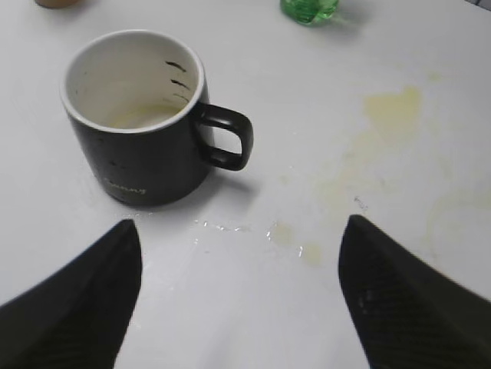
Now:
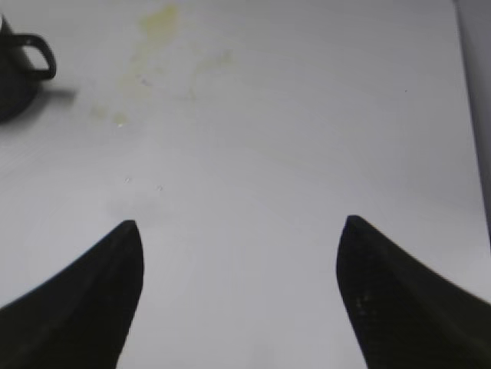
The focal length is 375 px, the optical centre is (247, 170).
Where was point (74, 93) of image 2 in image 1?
[254, 189]
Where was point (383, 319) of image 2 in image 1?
on the gripper
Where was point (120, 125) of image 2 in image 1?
[306, 268]
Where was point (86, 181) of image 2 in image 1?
[235, 355]
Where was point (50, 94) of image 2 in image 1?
[224, 180]
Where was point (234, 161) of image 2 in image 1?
out of view
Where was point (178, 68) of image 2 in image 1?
[410, 195]
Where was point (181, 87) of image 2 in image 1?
[411, 229]
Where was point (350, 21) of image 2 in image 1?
out of view
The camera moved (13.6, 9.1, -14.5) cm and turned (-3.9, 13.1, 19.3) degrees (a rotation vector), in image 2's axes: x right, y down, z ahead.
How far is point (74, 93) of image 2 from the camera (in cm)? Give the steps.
Same point in image 1: (254, 189)
Lens distortion: small
With the camera's turn undone = (254, 189) rotated by (3.9, -13.1, -19.3) degrees = (170, 175)
Shift in x = 170 − 74 = 96 px
Pixels from centre = 170 − 247 = -77 px
Depth = (focal length × move right − pixels from centre × move ahead) / shift = (375 × 13.6 − (-77) × (-14.5)) / 96 = (5100 − 1116.5) / 96 = 3983.5 / 96 = 41.5 cm
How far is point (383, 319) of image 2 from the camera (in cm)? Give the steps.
Same point in image 1: it moves with the camera, so can't triangulate
Estimated depth ≈ 9.1 cm
